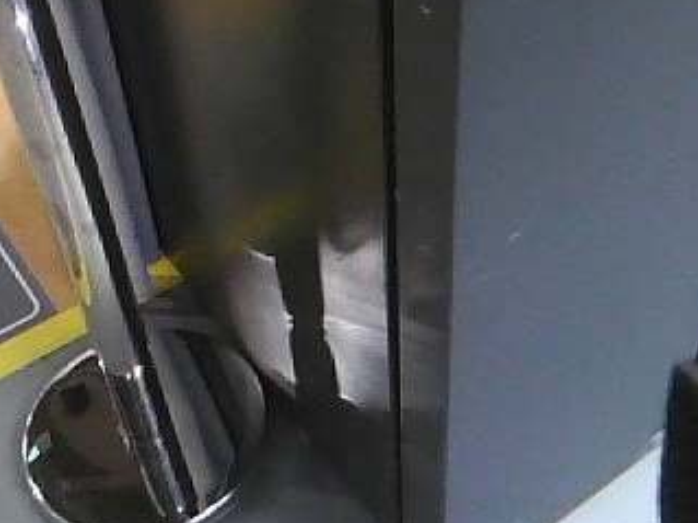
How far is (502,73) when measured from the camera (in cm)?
69.7

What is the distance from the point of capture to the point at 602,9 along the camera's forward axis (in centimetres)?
72.3

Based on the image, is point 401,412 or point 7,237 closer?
point 401,412

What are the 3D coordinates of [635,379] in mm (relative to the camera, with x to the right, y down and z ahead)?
(302, 123, 1169)

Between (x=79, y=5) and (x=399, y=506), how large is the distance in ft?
2.14

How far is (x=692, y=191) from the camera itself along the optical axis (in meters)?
0.97

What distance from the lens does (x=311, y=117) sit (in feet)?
2.87

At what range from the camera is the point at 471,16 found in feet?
2.12

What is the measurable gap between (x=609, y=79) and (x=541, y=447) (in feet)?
1.53

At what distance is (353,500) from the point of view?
4.384ft

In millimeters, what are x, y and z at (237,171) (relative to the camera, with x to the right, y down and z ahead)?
(-115, -92, 1109)

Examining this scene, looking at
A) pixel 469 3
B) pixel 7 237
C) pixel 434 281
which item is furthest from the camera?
pixel 7 237

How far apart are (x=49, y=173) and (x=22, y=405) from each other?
526 millimetres

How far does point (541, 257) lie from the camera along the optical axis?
876 mm

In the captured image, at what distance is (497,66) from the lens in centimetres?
69.1

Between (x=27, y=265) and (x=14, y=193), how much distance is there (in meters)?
0.17

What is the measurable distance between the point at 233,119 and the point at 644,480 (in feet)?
2.20

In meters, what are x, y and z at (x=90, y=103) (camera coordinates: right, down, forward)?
(-0.304, -0.185, 1.257)

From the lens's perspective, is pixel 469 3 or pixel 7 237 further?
pixel 7 237

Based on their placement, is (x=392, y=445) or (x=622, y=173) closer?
(x=622, y=173)

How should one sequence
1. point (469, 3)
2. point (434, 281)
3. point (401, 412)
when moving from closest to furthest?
point (469, 3) < point (434, 281) < point (401, 412)

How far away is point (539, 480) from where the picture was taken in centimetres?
117.4

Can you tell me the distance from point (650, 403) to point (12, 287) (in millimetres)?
908
